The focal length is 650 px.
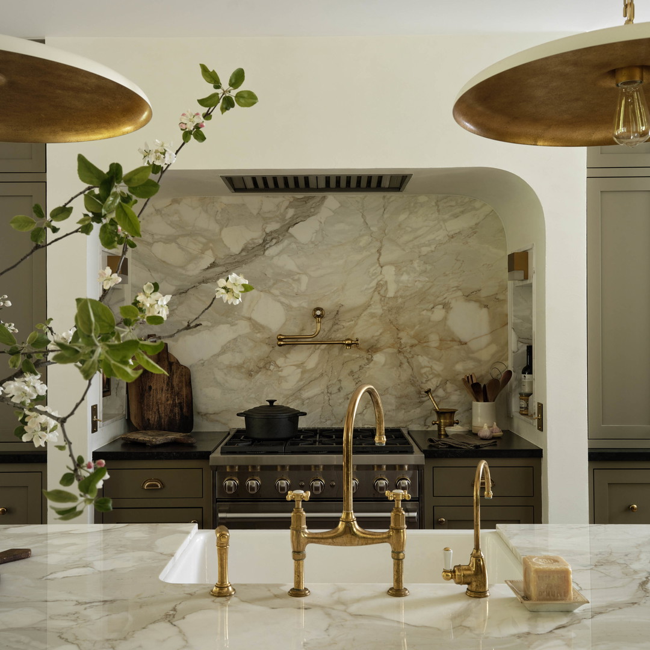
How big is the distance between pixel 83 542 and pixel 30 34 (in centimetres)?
226

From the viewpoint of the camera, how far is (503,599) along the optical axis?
1.27 m

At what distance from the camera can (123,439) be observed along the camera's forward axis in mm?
3117

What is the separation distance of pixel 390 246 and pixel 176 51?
1.43 metres

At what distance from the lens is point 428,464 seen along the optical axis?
288 cm

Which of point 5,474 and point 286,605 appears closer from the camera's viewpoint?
point 286,605

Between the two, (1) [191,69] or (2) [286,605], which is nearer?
(2) [286,605]

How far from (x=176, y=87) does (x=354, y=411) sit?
2075 mm

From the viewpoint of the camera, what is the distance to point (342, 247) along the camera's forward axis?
3510 mm

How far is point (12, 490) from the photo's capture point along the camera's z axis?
285cm

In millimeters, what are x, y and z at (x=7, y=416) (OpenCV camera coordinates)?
(-1435, 412, 2938)

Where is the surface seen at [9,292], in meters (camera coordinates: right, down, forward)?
(-1.41, -0.15, 2.91)

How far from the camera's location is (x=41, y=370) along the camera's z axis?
2.77 metres

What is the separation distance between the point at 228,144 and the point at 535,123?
1.88 meters

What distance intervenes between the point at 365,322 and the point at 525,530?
1923mm

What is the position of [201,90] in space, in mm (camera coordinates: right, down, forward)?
(-540, -1023, 2836)

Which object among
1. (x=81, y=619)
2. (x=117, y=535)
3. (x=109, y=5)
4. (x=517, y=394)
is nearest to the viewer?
(x=81, y=619)

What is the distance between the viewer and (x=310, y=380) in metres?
3.51

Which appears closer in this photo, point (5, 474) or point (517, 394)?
point (5, 474)

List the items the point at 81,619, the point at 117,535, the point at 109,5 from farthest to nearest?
the point at 109,5 → the point at 117,535 → the point at 81,619

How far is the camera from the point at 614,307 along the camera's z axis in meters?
2.94

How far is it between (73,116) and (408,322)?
104 inches

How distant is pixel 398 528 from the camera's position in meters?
1.30
